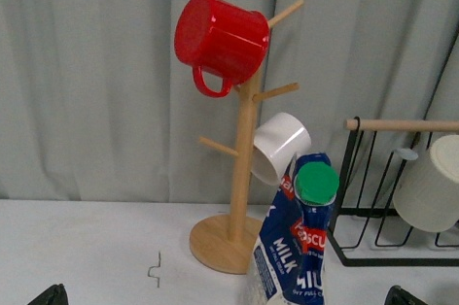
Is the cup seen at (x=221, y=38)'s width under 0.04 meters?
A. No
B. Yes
A.

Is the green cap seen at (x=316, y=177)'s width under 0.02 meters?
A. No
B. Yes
A.

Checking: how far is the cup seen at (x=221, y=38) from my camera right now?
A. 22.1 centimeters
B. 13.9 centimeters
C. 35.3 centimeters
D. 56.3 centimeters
C.

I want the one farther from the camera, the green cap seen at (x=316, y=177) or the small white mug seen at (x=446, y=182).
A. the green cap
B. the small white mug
B.

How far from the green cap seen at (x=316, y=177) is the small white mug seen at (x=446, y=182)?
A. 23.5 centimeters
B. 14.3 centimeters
A.

